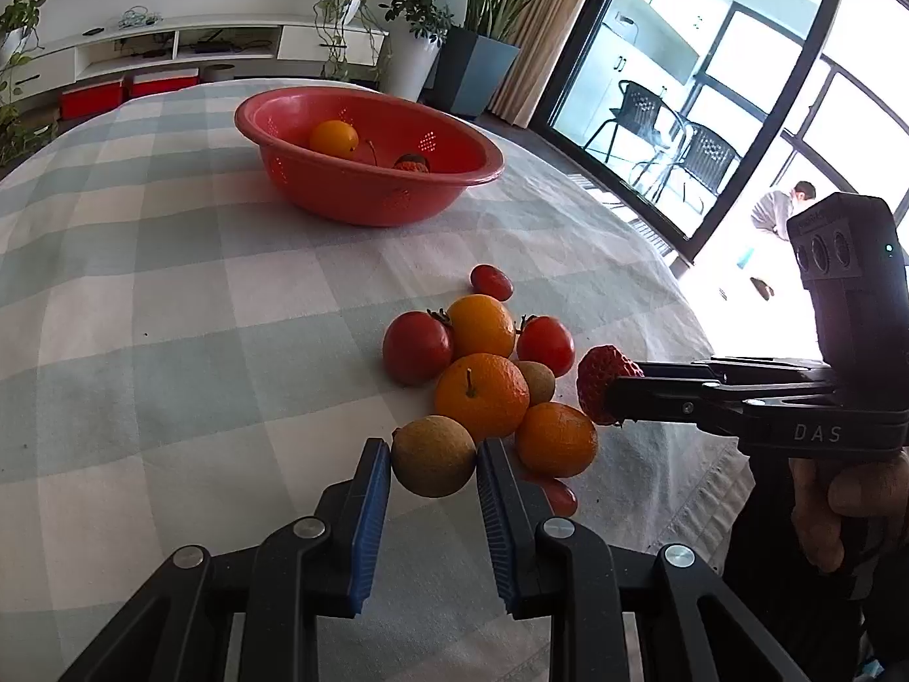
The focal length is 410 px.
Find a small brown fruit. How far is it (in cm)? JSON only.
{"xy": [431, 453], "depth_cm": 11.6}
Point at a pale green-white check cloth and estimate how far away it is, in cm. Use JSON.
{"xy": [151, 367], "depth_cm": 14.7}
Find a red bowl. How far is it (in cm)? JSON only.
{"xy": [355, 190], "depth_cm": 21.4}
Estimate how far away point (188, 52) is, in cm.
124.3
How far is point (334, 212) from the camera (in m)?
0.24
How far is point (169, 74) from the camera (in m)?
1.26
